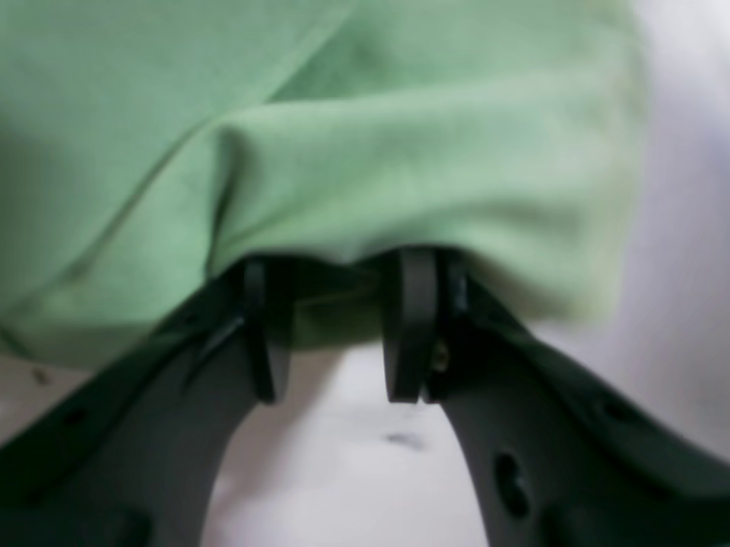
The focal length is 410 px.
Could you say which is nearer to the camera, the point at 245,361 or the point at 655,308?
the point at 245,361

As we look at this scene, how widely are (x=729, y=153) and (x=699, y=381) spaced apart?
0.298 feet

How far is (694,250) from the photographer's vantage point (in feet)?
0.542

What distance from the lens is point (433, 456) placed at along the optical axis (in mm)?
146

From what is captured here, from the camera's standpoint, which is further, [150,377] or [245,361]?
[245,361]

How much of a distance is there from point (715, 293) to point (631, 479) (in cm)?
15.8

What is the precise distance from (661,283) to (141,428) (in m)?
0.184

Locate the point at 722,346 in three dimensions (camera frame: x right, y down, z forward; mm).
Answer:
(143, 29, 168)

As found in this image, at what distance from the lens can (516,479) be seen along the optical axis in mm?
71

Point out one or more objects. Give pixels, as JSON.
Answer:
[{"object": "shirt", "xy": [341, 152]}]

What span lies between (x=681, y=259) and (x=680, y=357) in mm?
39

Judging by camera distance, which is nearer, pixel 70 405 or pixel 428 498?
pixel 70 405

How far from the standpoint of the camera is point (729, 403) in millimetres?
170

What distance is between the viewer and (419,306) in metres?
0.083

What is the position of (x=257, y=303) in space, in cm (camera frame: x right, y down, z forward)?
(-2.2, 0.6, 8.3)

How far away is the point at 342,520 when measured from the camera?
0.144 metres

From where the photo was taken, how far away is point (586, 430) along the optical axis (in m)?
0.057

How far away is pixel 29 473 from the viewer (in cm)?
4.7
